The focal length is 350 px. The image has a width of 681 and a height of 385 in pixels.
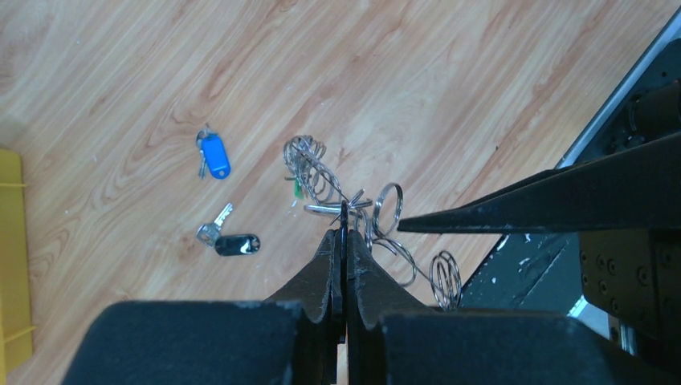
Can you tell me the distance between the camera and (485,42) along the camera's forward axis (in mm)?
401

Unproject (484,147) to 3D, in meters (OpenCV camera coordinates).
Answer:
(0.160, -0.056, 0.402)

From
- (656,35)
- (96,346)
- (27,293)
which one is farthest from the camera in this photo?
(656,35)

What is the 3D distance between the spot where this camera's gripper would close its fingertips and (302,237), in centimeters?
24.4

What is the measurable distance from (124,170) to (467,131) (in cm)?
38.4

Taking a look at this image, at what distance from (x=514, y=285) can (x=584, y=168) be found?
1.145 feet

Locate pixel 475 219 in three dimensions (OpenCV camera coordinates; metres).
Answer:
(0.048, 0.009, 0.130)

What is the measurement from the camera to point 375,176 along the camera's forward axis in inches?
15.46

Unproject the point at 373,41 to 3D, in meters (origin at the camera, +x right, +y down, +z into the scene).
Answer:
(0.030, -0.175, 0.391)

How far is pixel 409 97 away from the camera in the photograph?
0.395 meters

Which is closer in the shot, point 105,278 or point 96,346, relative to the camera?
point 96,346

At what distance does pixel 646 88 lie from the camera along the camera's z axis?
0.407m

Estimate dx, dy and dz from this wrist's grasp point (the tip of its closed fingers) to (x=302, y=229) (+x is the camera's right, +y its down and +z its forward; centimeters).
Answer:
(-4.8, 2.1, 23.8)

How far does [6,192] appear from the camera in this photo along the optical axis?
1.105ft

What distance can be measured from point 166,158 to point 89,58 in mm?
134

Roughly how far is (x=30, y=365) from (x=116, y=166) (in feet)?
0.757

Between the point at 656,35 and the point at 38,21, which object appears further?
the point at 656,35

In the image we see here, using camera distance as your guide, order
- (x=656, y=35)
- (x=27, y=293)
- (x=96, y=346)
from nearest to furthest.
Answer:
(x=96, y=346)
(x=27, y=293)
(x=656, y=35)

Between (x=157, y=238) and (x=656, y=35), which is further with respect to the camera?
(x=656, y=35)

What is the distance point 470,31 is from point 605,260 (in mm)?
346

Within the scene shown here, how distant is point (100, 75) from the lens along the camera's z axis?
369mm

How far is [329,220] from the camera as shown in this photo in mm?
391

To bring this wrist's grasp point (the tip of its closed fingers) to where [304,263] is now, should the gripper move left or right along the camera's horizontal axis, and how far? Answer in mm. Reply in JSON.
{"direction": "left", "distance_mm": 46}

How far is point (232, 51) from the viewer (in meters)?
0.379

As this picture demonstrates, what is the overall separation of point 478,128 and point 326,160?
0.590 feet

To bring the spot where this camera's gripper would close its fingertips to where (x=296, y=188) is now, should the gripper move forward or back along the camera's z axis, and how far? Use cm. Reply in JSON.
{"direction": "forward", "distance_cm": 23.7}

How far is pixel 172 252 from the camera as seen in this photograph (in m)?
0.377
